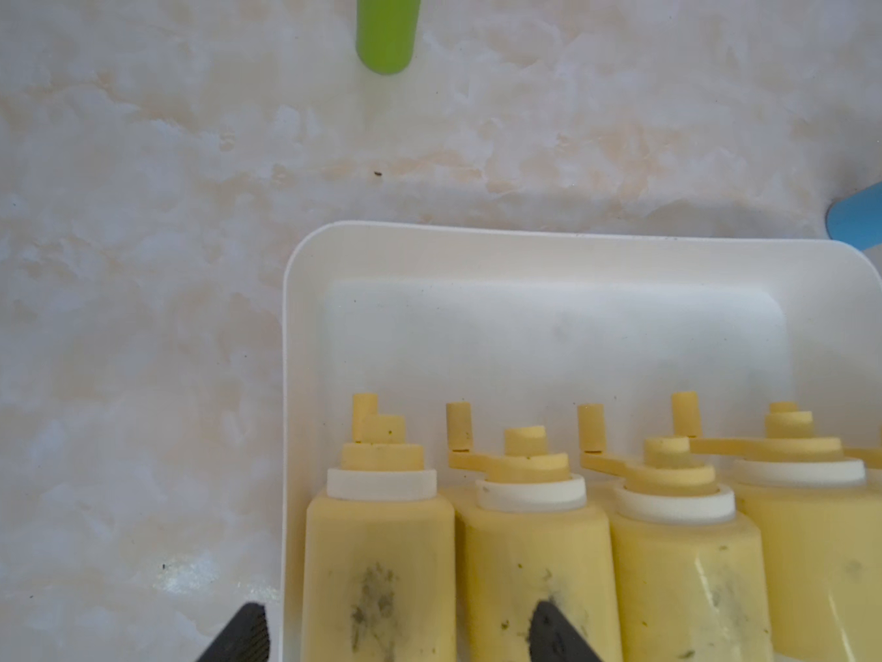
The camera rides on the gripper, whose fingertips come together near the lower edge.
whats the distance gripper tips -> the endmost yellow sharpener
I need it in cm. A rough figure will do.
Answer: 2 cm.
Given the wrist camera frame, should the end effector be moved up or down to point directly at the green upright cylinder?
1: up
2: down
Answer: 1: up
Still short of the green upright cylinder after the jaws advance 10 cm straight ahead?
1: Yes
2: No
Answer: 1: Yes
